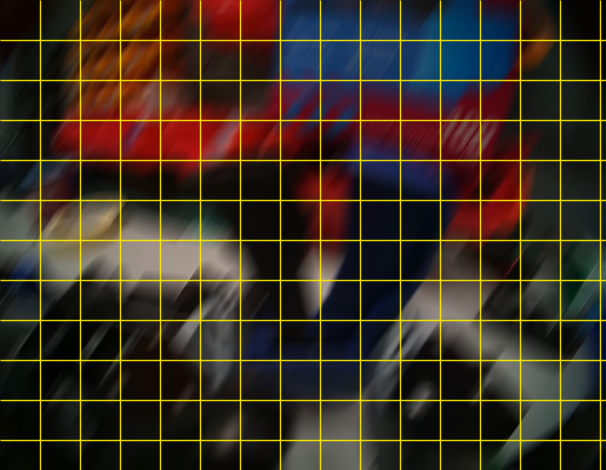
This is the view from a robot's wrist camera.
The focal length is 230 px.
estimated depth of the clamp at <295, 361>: 9.8 centimeters
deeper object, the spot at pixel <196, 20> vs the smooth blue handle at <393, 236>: the spot at pixel <196, 20>
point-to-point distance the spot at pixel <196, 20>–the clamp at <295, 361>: 55.6 centimeters
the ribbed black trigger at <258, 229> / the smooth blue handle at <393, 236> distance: 4.0 centimeters
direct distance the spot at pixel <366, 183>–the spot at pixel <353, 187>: 0.4 centimeters
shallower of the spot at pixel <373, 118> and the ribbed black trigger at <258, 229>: the ribbed black trigger at <258, 229>
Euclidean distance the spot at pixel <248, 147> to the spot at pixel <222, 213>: 22.5 centimeters
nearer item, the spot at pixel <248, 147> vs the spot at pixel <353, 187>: the spot at pixel <353, 187>
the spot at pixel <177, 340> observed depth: 6.9 centimeters
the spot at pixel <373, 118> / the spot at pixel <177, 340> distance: 18.1 centimeters
